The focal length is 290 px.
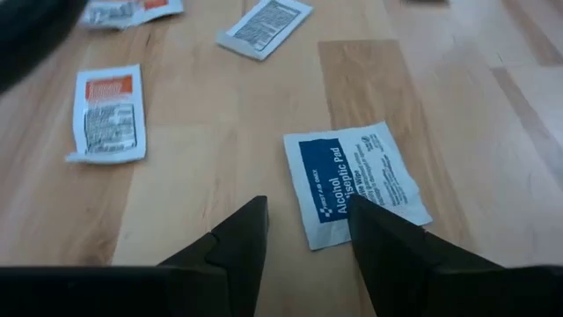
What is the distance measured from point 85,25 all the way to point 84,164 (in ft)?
0.281

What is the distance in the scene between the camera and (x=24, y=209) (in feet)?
0.333

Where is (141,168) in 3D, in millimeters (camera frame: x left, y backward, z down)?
(55, -110, 3)

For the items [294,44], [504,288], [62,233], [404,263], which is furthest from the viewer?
[294,44]

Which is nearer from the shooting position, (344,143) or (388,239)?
(388,239)

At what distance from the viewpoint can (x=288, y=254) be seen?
0.095 metres

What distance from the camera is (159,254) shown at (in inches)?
3.70

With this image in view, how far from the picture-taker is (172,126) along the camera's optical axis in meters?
0.120

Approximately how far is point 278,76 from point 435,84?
7.6cm

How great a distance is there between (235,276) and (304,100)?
0.286ft

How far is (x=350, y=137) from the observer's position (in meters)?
0.117

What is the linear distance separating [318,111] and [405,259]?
0.076 metres

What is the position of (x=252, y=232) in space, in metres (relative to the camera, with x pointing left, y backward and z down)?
(0.008, -0.077, 0.019)

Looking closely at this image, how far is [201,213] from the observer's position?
10.2cm

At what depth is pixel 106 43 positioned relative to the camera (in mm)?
143

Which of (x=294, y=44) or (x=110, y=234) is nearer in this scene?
(x=110, y=234)

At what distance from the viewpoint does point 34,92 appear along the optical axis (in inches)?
4.99

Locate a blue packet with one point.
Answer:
[356,180]
